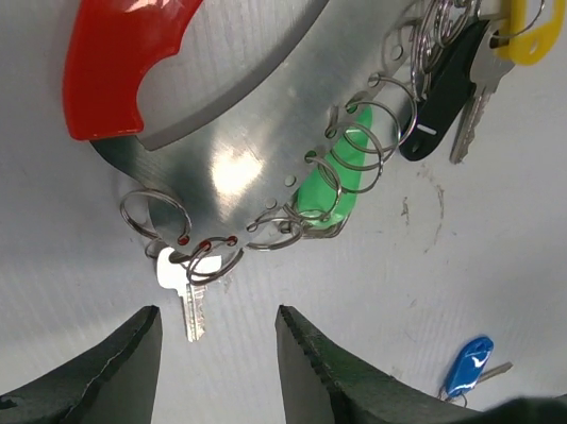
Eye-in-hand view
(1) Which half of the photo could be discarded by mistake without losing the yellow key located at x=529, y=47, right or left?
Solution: left
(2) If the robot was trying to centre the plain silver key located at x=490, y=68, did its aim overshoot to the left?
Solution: yes
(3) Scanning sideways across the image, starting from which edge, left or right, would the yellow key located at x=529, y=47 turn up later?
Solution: left
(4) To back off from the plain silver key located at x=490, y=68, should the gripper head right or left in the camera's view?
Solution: left
